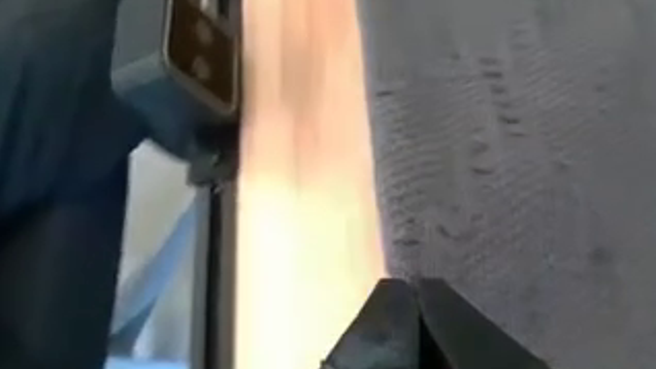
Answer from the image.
closer to camera (point <314, 324> vs point <256, 118>):
point <314, 324>
point <296, 11> z-depth:
30.4 cm
point <81, 291> depth (from camera):
59.4 cm
